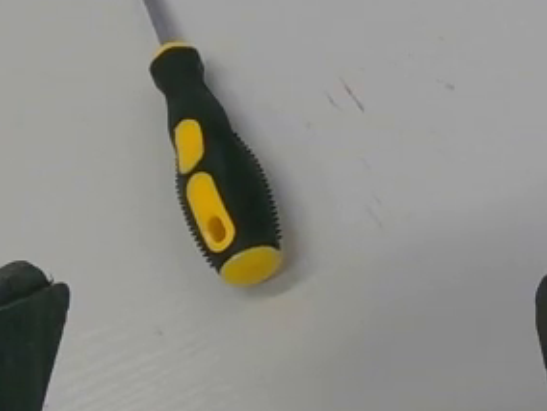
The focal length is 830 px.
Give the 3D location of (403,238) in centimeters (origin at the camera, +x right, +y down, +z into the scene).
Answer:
(4.4, 1.1, 28.1)

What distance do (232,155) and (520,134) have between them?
10.3cm

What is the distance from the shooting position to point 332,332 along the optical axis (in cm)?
27.0

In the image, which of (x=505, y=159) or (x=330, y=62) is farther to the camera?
(x=330, y=62)

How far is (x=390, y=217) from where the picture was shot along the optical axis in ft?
0.937

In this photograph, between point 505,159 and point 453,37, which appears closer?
point 505,159

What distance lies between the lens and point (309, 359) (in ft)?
0.878

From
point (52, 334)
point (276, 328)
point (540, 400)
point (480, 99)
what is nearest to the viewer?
point (52, 334)

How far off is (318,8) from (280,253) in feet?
0.376

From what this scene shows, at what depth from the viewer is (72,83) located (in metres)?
0.335

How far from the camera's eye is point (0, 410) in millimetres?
126

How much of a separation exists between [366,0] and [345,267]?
0.115 metres

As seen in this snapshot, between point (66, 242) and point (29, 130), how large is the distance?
5.4cm

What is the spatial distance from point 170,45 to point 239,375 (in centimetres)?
12.9

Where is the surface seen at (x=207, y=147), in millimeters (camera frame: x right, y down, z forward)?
(-22, -19, 280)

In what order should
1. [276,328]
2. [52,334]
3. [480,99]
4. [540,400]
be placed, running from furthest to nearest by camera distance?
[480,99], [276,328], [540,400], [52,334]

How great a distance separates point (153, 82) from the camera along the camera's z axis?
0.329 m

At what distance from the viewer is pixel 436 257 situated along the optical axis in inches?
10.86

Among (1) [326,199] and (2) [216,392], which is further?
(1) [326,199]

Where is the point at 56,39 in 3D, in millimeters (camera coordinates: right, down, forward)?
(-89, -69, 347)

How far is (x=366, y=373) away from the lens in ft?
0.861

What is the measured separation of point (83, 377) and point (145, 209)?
0.063 m

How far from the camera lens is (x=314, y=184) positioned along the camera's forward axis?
0.296 metres
